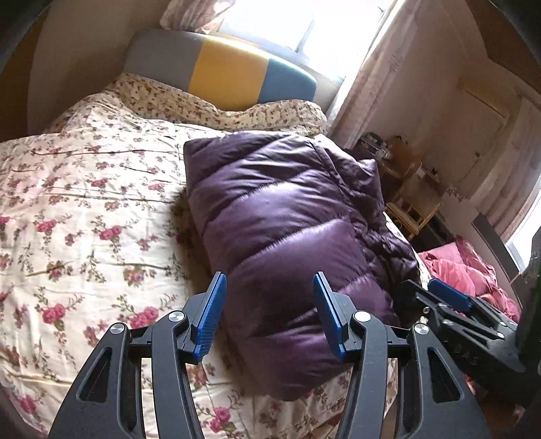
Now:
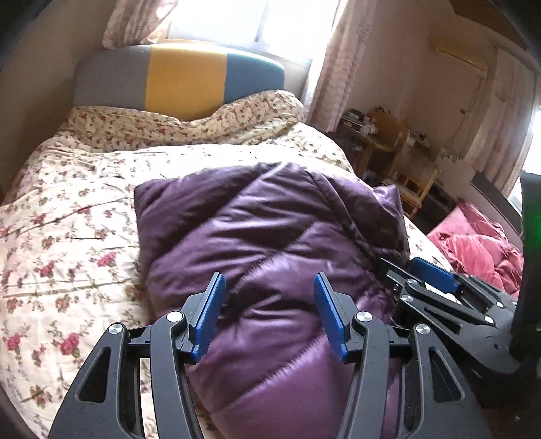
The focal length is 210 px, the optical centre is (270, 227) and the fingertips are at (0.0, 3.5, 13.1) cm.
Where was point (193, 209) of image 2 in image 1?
[230, 153]
